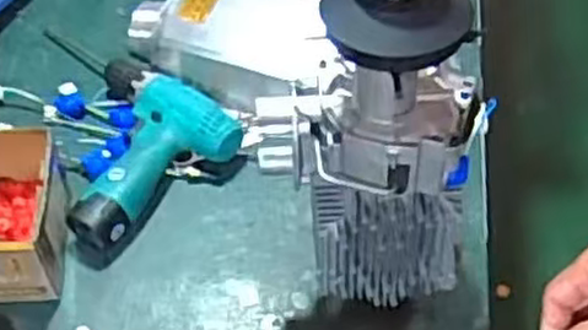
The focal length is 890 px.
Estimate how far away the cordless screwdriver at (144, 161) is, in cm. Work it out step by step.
Edges: (179, 79), (100, 250)
Physical size across the line of sight ≈ 19.8 cm
Size in pixels = sqrt((179 - 100)^2 + (250 - 79)^2) = 188 px
Depth = focal length * physical size / size in pixels = 890 * 19.8 / 188 = 93.7 cm
